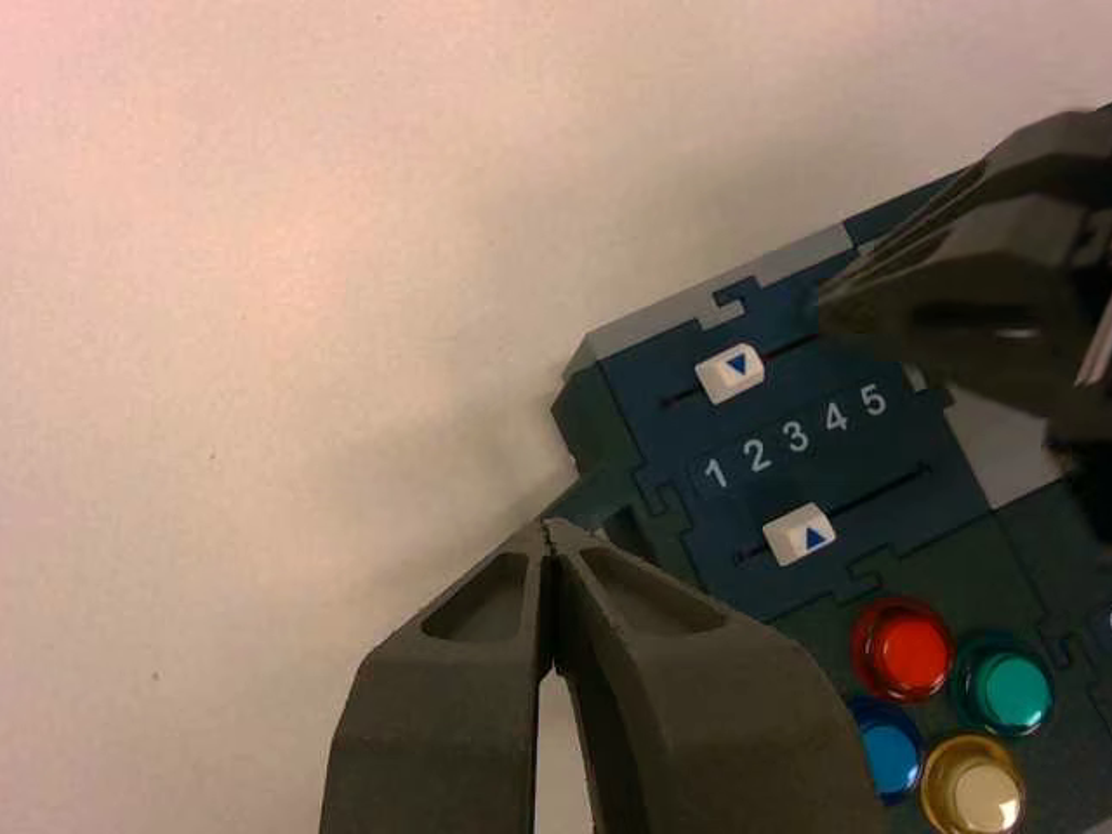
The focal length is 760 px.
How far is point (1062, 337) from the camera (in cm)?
17.0
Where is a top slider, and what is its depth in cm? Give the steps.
Position in the image: (732, 369)
Opposite edges: (703, 386), (760, 358)
Size in the image = √((760 − 703)² + (386 − 358)²) = 64 px
Actual size ≈ 1.9 cm
Depth = focal length × actual size / size in the image = 760 × 1.9 / 64 = 22.6 cm
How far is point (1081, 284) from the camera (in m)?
0.155
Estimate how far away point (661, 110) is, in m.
0.354
